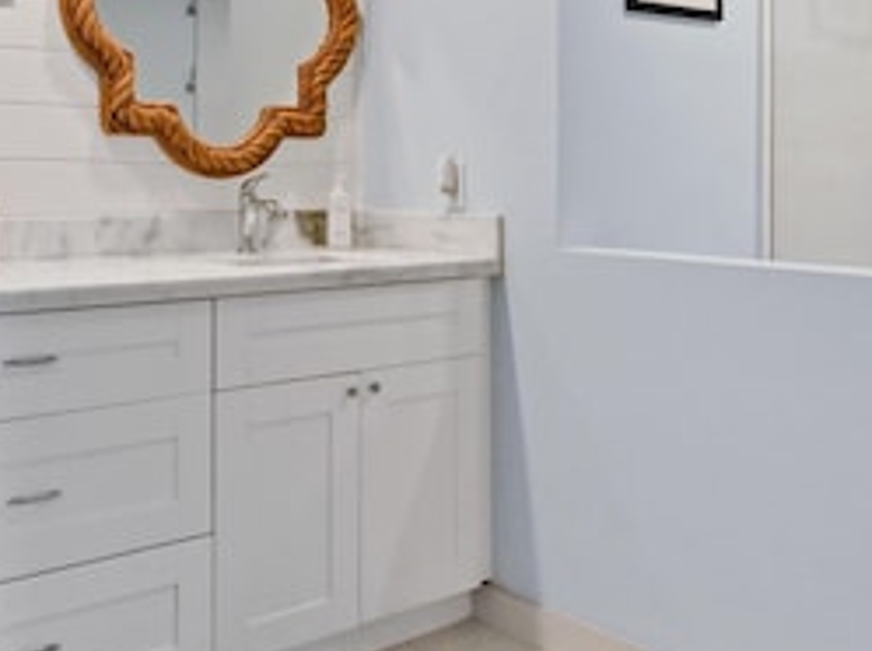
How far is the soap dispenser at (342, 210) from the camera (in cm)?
297.7
